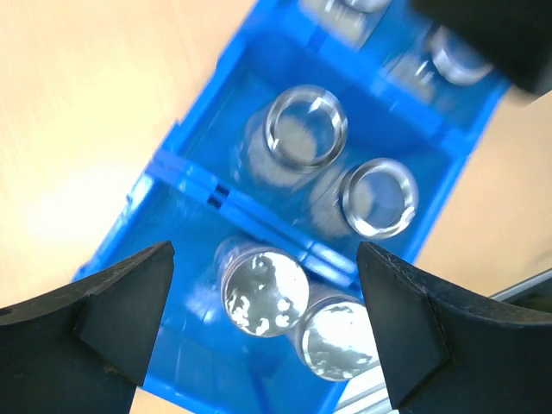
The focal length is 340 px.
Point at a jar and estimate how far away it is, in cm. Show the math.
Position in the image: (263, 284)
Opposite edges: (221, 291), (306, 280)
Apparent size = sqrt((306 - 221)^2 + (291 - 280)^2) = 86 px
Actual size: about 5.5 cm
Depth = focal length * actual size / apparent size = 340 * 5.5 / 86 = 21.7 cm
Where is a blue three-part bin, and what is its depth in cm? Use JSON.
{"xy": [210, 368], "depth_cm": 31.6}
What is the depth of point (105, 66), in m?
0.34
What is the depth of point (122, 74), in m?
0.34
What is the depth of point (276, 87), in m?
0.35
